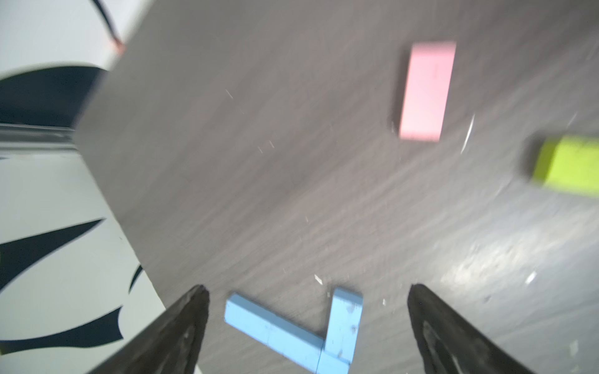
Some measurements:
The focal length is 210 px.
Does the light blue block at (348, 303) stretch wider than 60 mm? no
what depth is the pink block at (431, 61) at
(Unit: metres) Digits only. 0.155
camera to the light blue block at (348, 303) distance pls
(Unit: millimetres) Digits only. 202
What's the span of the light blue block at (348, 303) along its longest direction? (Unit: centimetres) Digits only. 6.3
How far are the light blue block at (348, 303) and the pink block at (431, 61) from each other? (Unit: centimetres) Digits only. 20.5
